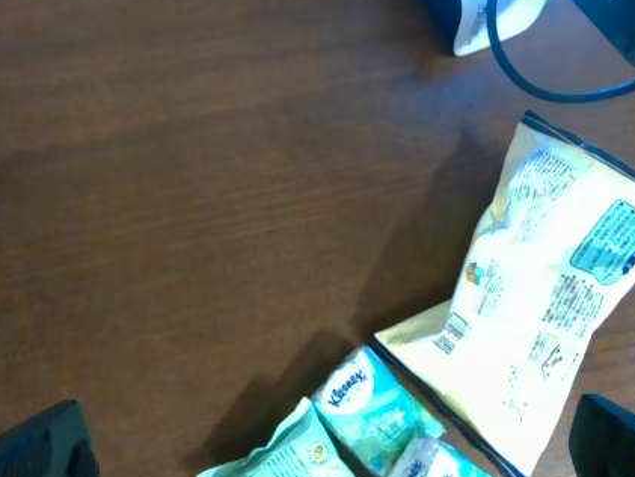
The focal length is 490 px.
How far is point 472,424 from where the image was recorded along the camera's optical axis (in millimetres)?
301

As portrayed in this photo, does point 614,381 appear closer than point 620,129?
Yes

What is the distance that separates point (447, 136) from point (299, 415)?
24.4cm

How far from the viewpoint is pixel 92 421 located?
320 mm

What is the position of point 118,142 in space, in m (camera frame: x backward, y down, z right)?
(-0.378, -0.073, -0.151)

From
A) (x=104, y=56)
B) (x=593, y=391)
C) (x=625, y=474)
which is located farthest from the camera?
(x=104, y=56)

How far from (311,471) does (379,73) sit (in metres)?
0.307

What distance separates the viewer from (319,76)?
405mm

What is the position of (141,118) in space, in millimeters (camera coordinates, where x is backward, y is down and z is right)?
(-385, -93, -136)

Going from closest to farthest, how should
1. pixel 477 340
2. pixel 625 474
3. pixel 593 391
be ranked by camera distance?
pixel 625 474 → pixel 477 340 → pixel 593 391

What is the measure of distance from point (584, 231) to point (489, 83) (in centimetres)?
15.7

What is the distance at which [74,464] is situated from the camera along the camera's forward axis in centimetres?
9.1

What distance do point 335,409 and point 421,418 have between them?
0.053m

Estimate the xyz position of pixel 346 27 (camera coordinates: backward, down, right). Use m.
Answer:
(-0.421, -0.179, 0.025)

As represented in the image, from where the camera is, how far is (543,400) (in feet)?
1.015

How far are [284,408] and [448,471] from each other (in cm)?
11.4

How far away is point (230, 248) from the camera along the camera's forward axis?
35.9cm

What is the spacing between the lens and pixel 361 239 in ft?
1.202

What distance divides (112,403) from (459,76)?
0.366 meters

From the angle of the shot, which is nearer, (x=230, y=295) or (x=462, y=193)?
(x=230, y=295)

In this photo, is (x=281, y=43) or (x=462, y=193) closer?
(x=462, y=193)

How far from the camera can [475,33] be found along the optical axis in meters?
0.397

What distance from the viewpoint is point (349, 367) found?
304mm
